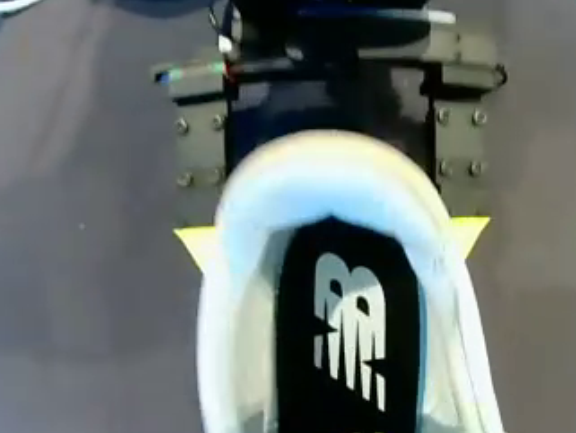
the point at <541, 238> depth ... 171mm
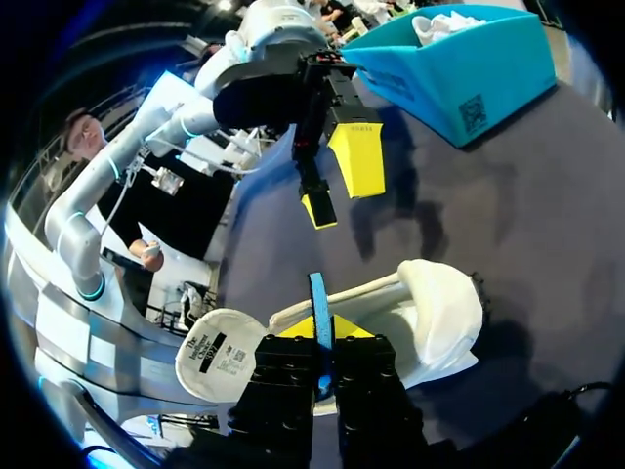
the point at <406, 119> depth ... 294mm
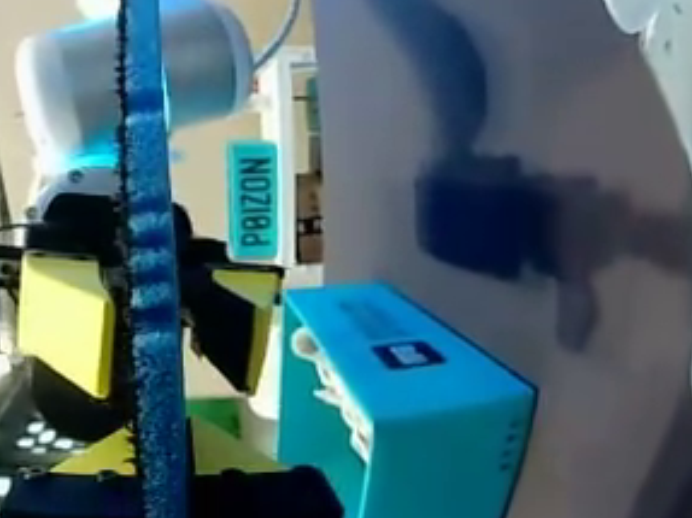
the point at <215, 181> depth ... 2225mm
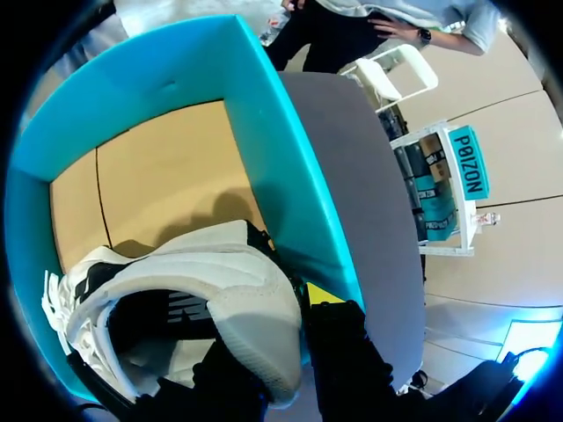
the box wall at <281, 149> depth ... 122mm
